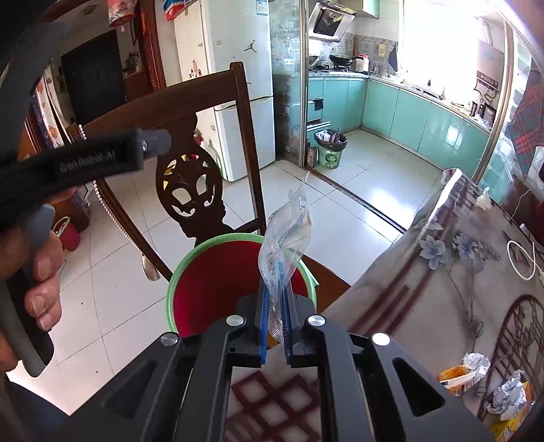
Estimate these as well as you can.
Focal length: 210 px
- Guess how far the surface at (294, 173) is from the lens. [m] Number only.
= 1.70
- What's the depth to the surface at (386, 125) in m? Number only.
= 2.10
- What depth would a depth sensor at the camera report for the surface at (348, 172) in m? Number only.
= 1.69
